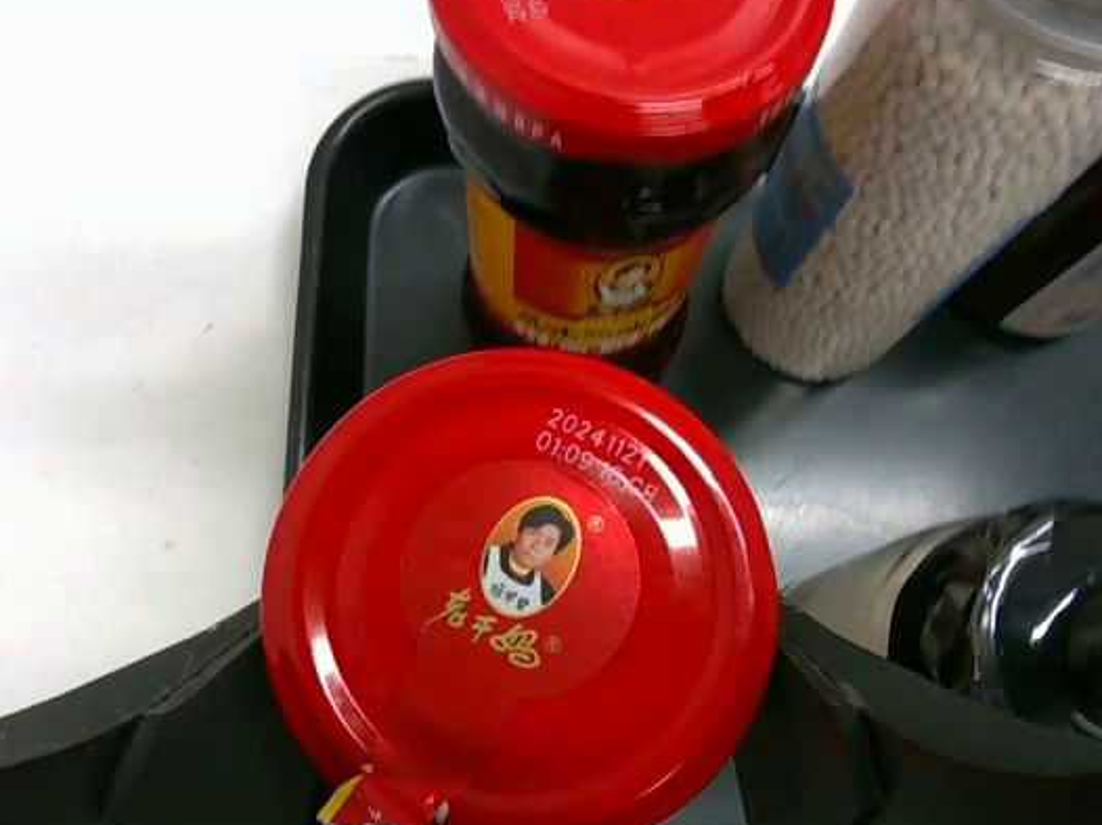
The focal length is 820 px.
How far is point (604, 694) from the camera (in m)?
0.098
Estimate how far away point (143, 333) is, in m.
0.250
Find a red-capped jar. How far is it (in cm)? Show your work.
Location: (518, 597)
Edge pixels: (262, 607), (776, 607)
Size in pixels = 776 - 262 = 514 px
True size ≈ 6.5 cm
Distance from the camera = focal length * true size / size in pixels = 820 * 6.5 / 514 = 10.4 cm
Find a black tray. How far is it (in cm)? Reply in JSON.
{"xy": [966, 426], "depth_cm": 25.8}
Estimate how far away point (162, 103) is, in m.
0.269
